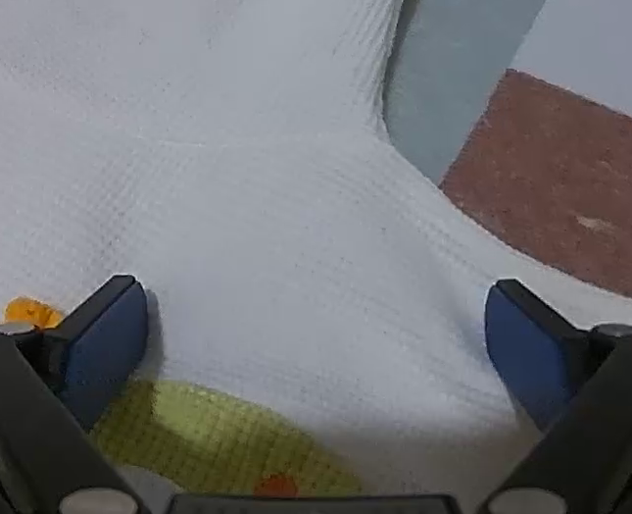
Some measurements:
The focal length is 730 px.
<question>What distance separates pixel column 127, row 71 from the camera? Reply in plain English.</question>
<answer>Roughly 18.9 centimetres.</answer>
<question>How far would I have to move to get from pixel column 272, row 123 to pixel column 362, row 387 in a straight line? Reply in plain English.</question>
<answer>The distance is about 7.3 centimetres.</answer>
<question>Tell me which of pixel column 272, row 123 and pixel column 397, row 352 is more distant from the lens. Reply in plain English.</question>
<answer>pixel column 272, row 123</answer>
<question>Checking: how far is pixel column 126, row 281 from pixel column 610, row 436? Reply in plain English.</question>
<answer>Approximately 9.5 centimetres.</answer>
